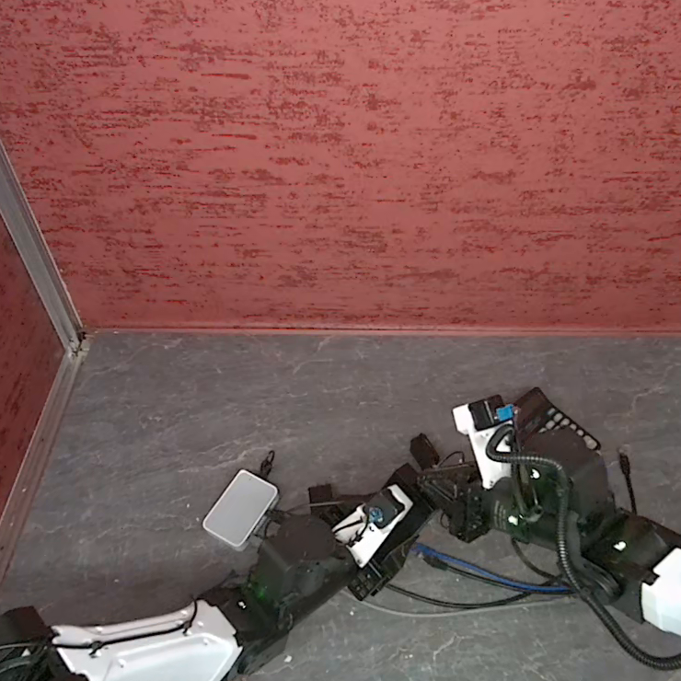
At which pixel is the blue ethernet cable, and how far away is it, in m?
(461, 564), 0.947 m
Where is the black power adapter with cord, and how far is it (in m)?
(284, 516), 0.985 m
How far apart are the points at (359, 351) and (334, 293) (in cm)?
11.4
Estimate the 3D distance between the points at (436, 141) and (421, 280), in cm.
26.3
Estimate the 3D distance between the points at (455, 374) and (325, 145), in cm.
44.5
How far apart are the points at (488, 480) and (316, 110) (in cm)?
58.0
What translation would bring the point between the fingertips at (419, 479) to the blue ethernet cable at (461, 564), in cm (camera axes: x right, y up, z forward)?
7.4, -14.0, 16.2
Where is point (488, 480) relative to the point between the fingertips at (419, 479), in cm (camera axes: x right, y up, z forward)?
6.4, 1.1, -9.4
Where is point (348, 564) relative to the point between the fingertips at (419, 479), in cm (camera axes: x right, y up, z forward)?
-8.2, -8.5, -6.0
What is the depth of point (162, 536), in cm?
97.8
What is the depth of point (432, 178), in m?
1.017
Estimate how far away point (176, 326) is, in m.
1.273
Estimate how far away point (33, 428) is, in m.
1.154
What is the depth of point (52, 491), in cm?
102.6
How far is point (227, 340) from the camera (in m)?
1.233
